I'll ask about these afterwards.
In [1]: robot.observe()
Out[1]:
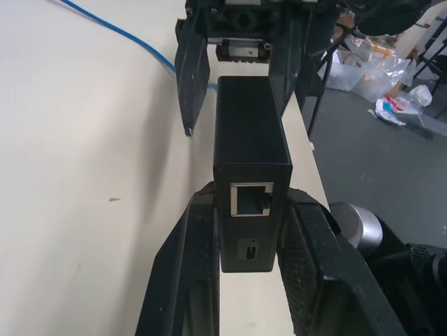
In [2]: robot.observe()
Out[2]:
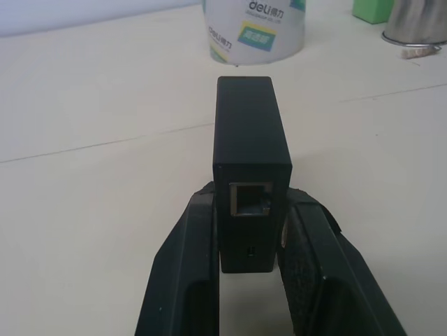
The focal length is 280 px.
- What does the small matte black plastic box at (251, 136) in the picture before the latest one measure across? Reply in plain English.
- The true width of the small matte black plastic box at (251, 136) in the picture before the latest one is 2.1 cm.
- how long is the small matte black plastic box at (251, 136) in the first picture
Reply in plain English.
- Tip to tip, the small matte black plastic box at (251, 136) in the first picture measures about 7.2 cm.
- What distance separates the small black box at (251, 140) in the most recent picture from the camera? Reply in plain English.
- The depth of the small black box at (251, 140) in the most recent picture is 7.8 cm.
